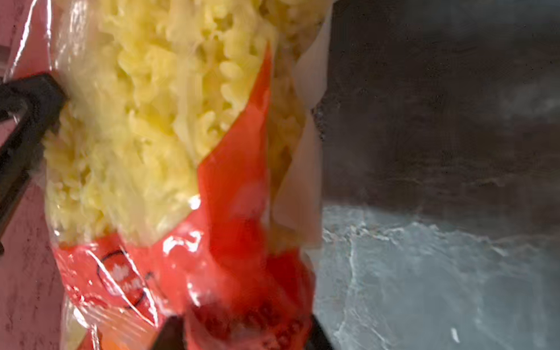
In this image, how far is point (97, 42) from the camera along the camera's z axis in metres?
0.122

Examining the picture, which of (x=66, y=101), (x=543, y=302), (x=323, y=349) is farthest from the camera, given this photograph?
(x=66, y=101)

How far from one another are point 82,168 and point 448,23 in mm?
151

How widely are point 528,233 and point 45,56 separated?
0.188 metres

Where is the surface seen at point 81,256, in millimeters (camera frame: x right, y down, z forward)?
(-79, 30, 149)

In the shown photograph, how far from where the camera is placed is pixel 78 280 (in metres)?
0.154

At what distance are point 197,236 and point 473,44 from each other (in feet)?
0.381

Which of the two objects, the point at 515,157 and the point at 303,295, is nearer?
the point at 303,295

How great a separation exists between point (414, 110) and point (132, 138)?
10.9 centimetres

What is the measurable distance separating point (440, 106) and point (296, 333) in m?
0.100

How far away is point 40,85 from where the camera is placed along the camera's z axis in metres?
0.151

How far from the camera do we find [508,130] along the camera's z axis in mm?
130

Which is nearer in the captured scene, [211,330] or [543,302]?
[211,330]

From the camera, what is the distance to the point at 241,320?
0.288 feet

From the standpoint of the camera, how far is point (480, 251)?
0.136 meters

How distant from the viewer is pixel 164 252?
97mm

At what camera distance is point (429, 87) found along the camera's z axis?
0.504 feet

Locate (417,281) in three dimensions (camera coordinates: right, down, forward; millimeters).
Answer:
(48, 35, 153)

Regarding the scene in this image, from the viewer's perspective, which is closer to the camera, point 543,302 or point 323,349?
point 323,349

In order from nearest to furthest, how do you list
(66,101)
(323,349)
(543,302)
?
(323,349), (543,302), (66,101)

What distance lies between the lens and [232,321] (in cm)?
8.8

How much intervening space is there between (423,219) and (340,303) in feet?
0.178

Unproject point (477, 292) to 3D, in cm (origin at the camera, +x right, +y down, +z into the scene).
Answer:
(6.1, 3.3, 13.6)
